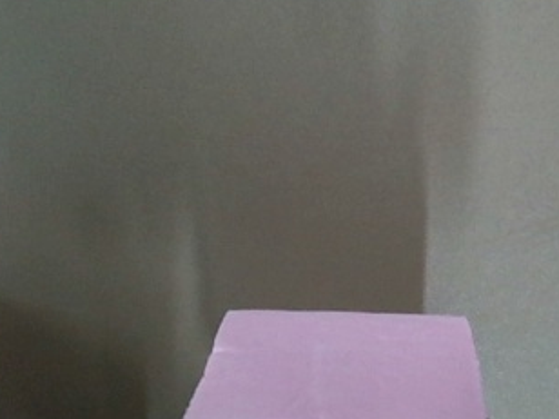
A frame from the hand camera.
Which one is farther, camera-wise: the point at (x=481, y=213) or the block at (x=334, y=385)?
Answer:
I think the point at (x=481, y=213).
